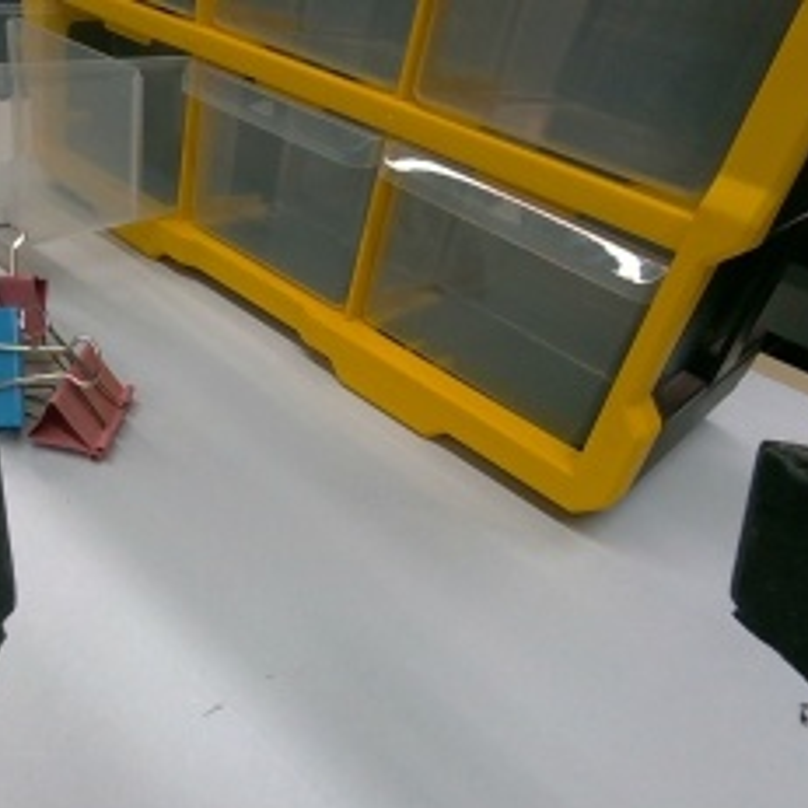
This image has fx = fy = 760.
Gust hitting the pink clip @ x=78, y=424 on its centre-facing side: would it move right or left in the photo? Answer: left
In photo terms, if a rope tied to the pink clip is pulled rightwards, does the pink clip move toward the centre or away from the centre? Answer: toward the centre
